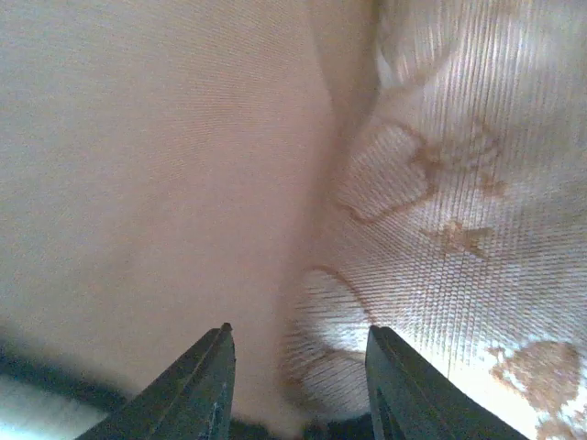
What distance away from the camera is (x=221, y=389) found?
88 mm

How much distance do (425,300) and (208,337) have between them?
0.083 m

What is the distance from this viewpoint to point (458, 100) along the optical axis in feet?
0.461

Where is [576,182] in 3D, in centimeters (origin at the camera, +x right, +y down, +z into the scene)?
(9.4, -1.3, 11.6)

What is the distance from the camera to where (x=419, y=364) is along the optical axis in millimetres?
71

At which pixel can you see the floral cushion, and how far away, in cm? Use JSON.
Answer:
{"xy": [440, 230], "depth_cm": 13.2}

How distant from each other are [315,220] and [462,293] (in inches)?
2.78

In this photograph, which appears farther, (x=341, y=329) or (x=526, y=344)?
(x=341, y=329)

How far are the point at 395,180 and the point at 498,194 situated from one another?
0.038m

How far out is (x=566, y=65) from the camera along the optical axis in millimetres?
126

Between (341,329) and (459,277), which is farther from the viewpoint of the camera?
(341,329)

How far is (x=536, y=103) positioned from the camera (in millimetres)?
128

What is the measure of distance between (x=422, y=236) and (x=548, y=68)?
7.6 cm

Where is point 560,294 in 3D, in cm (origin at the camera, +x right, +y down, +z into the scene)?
(8.6, 2.3, 11.2)

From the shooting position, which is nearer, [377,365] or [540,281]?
[377,365]

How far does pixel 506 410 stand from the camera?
115 mm

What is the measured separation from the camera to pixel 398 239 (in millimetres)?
141

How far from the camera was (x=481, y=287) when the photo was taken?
122 millimetres
